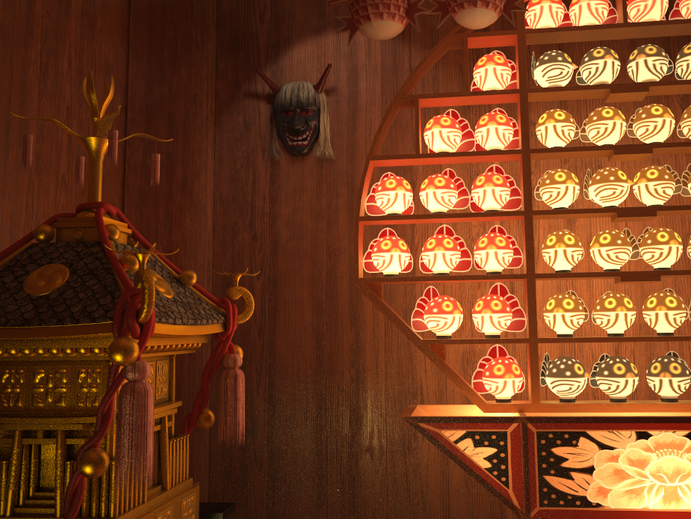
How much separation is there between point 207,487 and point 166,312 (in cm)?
183

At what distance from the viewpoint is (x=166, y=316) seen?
1.40 meters

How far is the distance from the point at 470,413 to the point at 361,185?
3.05ft

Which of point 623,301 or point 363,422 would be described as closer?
point 623,301

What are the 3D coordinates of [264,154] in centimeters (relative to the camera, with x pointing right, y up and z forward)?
(-38, 49, 312)

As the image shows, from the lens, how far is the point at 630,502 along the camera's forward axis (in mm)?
1989

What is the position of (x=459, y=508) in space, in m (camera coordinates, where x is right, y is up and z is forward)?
(0.48, -1.06, 2.80)

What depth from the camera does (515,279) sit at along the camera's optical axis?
88.7 inches

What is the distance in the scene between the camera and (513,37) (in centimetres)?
236

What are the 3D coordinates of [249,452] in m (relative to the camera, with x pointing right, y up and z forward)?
(-0.43, -0.86, 2.99)

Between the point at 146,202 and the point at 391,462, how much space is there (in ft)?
4.87

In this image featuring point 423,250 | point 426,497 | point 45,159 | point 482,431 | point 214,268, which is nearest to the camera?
point 45,159

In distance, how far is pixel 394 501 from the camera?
2853mm

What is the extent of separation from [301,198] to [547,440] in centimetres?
157

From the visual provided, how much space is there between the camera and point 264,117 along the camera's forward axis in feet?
10.3

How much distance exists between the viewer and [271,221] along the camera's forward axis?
3083mm

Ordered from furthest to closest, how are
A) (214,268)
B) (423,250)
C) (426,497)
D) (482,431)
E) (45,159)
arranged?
(214,268) > (426,497) > (423,250) > (482,431) > (45,159)

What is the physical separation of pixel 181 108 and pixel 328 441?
156 centimetres

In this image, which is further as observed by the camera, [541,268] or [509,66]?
[541,268]

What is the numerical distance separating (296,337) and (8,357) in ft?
5.54

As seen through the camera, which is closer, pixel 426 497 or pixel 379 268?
pixel 379 268

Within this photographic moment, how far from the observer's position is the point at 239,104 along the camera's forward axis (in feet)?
10.4

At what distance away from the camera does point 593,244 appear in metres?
2.22
